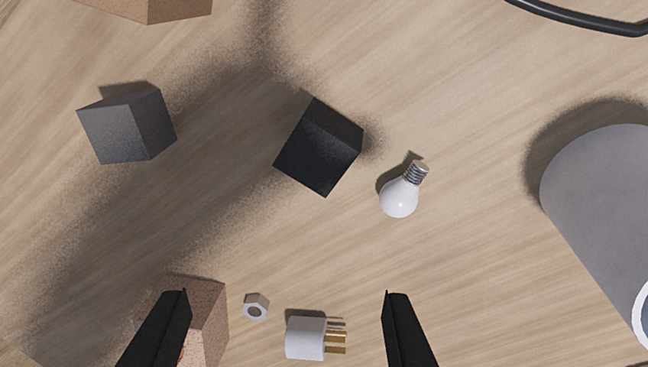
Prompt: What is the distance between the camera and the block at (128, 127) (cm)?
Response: I'd say 20.7 centimetres.

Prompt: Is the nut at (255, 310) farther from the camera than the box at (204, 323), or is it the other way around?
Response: That's the nut.

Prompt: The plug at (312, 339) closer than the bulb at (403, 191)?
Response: nope

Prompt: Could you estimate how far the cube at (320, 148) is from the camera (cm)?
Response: Somewhere near 19.5 centimetres.

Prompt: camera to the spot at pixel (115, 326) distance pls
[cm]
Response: That's 35.0 centimetres.

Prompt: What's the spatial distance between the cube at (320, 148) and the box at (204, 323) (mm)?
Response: approx 165 millimetres

